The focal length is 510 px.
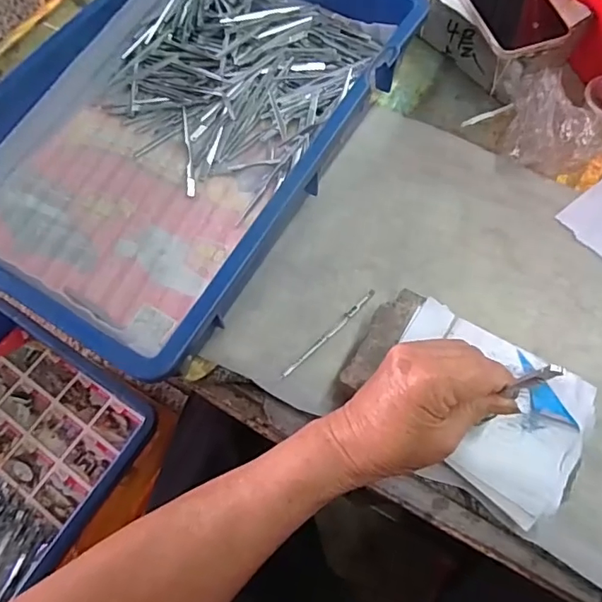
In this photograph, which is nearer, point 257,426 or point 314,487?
point 314,487

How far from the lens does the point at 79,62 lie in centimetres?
47.3

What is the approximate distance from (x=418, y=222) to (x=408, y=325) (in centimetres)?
11.5

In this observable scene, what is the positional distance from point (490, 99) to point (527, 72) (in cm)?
4.5

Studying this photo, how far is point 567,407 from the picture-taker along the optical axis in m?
0.352

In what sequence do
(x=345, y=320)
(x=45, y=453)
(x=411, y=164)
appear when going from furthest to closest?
(x=45, y=453), (x=411, y=164), (x=345, y=320)

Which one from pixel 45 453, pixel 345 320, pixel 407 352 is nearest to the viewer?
pixel 407 352

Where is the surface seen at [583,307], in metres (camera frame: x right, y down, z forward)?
(0.233, 0.004, 0.420)

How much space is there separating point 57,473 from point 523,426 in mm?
545

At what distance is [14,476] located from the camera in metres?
0.647

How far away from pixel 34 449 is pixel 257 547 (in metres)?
0.482

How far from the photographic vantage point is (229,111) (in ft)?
1.577

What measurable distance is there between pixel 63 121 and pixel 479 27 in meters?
0.407

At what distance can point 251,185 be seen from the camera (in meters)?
0.470

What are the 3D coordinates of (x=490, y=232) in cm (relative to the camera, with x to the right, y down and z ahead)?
(16.8, -6.2, 44.8)

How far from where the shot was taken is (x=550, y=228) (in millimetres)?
449

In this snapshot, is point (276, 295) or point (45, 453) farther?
point (45, 453)

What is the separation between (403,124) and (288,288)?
0.209m

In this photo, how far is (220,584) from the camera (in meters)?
0.279

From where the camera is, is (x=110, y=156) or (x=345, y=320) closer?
(x=345, y=320)

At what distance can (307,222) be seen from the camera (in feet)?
1.492

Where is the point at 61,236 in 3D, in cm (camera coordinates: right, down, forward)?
(-21.2, -5.9, 45.6)

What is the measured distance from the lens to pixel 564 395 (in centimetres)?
35.4
